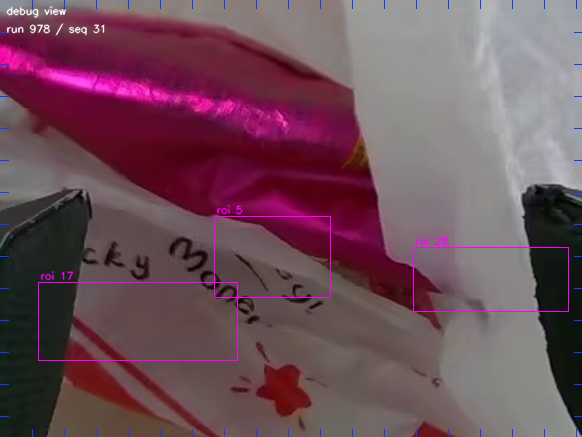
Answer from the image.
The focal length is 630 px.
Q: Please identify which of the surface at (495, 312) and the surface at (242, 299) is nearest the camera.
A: The surface at (495, 312).
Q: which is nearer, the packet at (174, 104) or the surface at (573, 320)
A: The surface at (573, 320).
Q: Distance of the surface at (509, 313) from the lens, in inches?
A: ~4 in.
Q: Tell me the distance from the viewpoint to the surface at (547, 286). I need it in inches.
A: ~4 in.
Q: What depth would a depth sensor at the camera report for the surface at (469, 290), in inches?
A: ~4 in.
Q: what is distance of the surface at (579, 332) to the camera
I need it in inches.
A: ~3 in.
